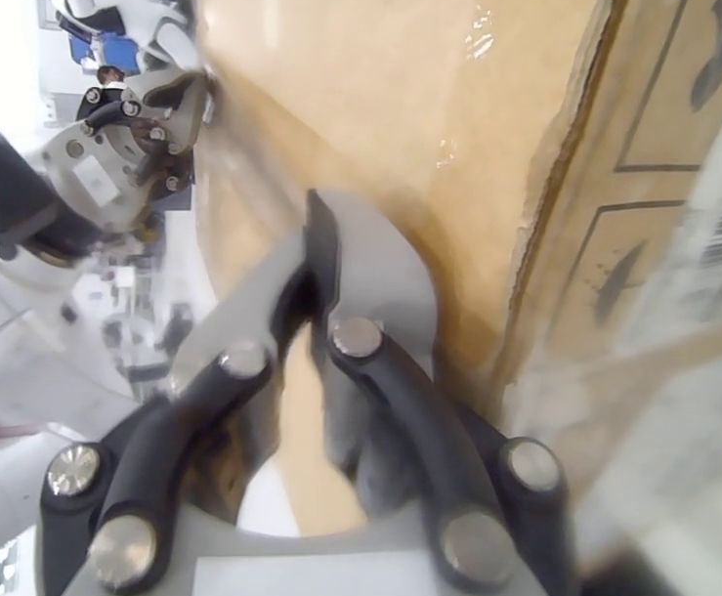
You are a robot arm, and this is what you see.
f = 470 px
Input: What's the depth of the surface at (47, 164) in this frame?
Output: Around 271mm
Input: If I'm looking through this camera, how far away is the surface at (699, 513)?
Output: Around 218mm
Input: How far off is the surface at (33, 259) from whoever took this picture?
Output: Around 289mm
